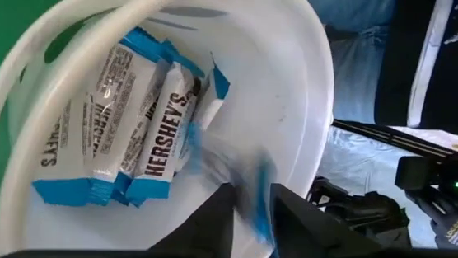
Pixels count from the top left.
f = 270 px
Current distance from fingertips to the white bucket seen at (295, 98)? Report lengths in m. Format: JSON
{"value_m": 0.066}
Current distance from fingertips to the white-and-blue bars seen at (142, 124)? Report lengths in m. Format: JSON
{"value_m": 0.081}
